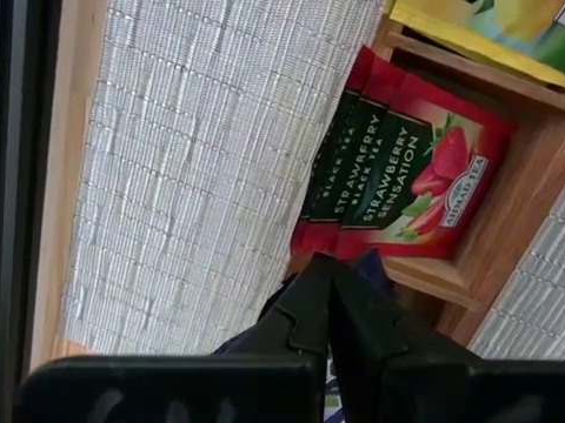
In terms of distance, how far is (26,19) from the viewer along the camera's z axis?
18.2cm

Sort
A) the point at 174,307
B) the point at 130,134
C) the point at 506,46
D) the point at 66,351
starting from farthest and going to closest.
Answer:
the point at 66,351, the point at 174,307, the point at 130,134, the point at 506,46

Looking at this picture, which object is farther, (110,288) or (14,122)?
(110,288)

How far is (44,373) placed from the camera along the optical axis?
1.37 inches

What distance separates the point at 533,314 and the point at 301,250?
0.467 ft

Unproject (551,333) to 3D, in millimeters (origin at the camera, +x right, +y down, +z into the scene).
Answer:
(140, 63, 190)

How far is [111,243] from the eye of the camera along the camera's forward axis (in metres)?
0.222

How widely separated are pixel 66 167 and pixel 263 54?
0.410 ft

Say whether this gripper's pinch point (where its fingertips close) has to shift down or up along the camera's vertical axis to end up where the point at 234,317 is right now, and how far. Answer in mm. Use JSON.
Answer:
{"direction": "down", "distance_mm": 42}

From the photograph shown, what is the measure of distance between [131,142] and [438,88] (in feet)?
0.498

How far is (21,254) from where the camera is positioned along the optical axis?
22.6cm

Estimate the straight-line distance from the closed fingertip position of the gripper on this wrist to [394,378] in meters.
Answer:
0.053

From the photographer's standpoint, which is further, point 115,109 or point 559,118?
point 115,109

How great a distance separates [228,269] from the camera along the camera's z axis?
0.213 metres

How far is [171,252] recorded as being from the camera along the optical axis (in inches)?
8.53

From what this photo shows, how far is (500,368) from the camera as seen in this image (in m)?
0.034

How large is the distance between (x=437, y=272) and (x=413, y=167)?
0.160 ft

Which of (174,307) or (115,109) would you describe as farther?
(174,307)

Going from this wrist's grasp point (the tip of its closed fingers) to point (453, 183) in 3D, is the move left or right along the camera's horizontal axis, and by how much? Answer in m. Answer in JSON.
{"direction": "right", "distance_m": 0.053}

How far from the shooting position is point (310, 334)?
0.211 feet

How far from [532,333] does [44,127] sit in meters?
0.279

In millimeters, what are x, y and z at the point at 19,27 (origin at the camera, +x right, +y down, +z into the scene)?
(-124, -87, 184)

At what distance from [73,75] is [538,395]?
225 mm

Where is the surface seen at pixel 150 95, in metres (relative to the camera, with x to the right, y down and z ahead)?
(-0.066, -0.058, 0.193)

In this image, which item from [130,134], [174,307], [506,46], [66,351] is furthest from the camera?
[66,351]

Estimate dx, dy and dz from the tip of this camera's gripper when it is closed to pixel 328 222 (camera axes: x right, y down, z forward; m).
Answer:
(0.001, -0.016, 0.020)

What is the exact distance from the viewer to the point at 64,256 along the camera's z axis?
231mm
